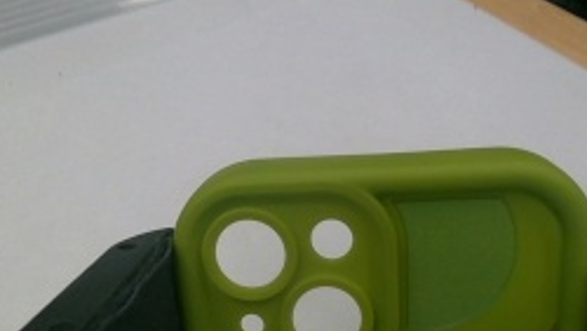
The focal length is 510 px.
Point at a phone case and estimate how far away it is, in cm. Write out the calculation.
Pixel: (388, 271)
Opposite edges: (186, 327), (585, 327)
Apparent size = 585 - 186 = 399 px
Physical size ≈ 6.8 cm
Distance from the camera = focal length · physical size / apparent size = 510 · 6.8 / 399 = 8.7 cm
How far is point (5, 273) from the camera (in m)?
0.214
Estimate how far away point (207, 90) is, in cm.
29.9
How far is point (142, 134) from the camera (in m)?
0.272
